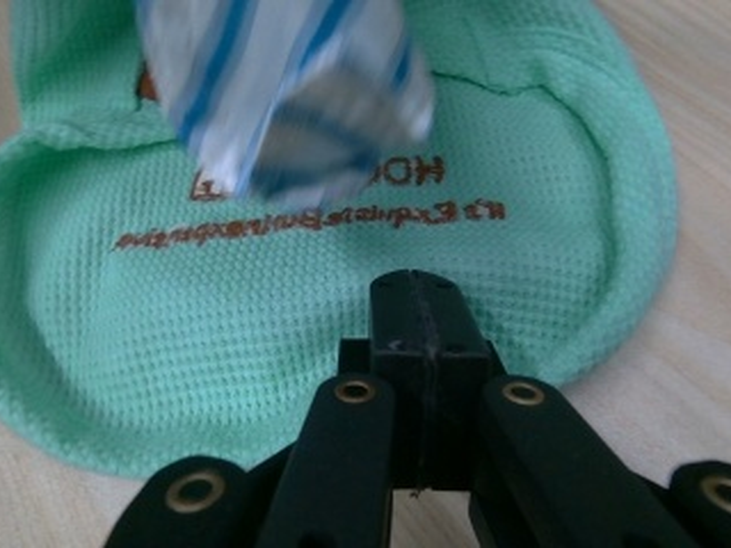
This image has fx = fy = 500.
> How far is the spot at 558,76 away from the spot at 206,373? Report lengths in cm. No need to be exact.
11 centimetres
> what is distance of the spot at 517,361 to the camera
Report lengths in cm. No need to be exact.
9 centimetres
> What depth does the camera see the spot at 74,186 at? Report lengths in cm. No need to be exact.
13 centimetres
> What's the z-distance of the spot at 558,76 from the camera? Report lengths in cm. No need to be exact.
12 centimetres
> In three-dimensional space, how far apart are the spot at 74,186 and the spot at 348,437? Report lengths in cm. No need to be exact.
11 centimetres
